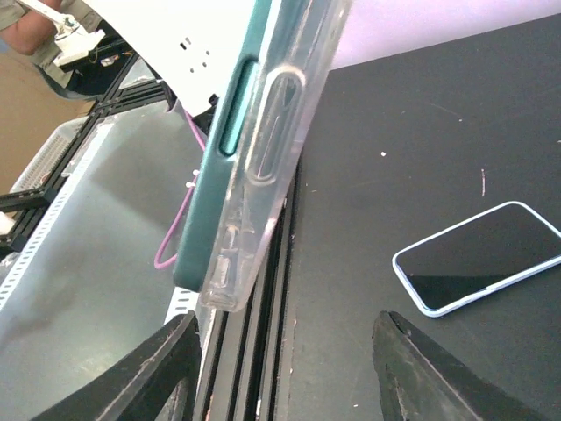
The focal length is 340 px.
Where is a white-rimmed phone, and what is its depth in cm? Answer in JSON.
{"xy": [507, 243], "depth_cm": 33.7}
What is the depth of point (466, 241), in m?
0.352
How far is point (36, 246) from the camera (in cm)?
63.0
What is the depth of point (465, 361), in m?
0.297
